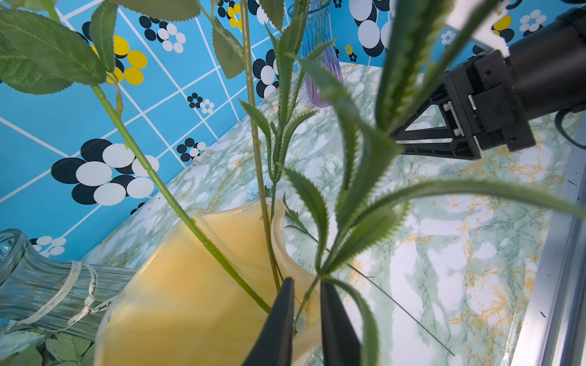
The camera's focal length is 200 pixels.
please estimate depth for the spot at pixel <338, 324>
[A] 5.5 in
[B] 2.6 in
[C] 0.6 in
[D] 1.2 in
[B]
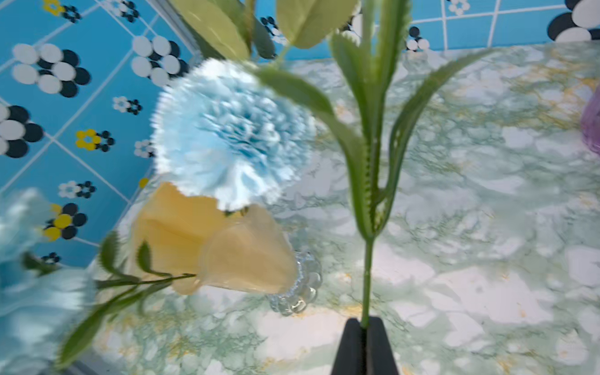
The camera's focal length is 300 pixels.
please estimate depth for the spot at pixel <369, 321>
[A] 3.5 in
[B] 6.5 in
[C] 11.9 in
[A]
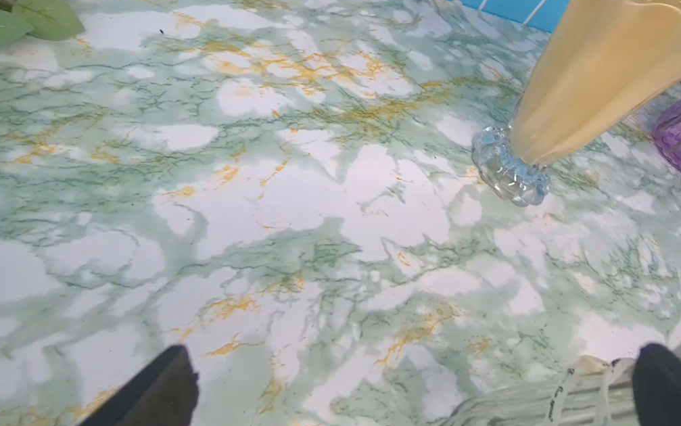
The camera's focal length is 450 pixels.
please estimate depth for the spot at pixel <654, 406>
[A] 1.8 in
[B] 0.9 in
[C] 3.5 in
[C]
